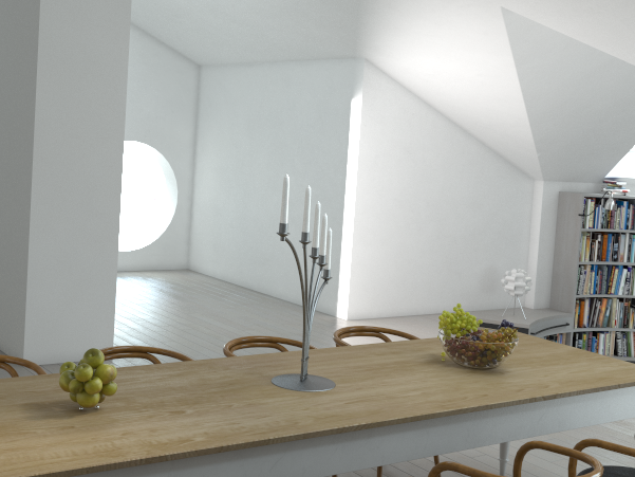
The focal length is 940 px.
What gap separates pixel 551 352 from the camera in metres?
4.79

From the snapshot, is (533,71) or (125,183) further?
(125,183)

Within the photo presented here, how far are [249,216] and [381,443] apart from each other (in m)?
7.55

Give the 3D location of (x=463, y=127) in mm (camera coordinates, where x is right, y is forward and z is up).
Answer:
(1558, 10021, 1189)

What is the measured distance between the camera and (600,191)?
11.2 meters

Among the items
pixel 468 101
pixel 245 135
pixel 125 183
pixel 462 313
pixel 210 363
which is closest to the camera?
pixel 210 363

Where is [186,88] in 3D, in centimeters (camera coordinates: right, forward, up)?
(-166, 1177, 190)

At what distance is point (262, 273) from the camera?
10693 mm

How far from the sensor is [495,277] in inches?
419

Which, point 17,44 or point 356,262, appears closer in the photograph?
point 17,44

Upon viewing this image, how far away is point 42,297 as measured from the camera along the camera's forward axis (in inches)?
270

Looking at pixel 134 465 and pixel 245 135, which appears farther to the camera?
pixel 245 135

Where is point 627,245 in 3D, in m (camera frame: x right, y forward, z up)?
(3.59, 11.01, -0.08)

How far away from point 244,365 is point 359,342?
4455 millimetres

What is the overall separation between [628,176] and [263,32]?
15.3 feet

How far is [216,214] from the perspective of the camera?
1154 cm

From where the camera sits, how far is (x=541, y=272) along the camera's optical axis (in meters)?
10.9

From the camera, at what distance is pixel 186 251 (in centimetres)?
1207

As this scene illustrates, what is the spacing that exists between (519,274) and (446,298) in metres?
0.82

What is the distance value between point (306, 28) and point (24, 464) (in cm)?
685

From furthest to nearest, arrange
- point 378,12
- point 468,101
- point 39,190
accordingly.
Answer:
point 468,101
point 378,12
point 39,190

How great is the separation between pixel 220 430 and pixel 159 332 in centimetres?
521

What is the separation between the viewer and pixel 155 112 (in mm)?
11565
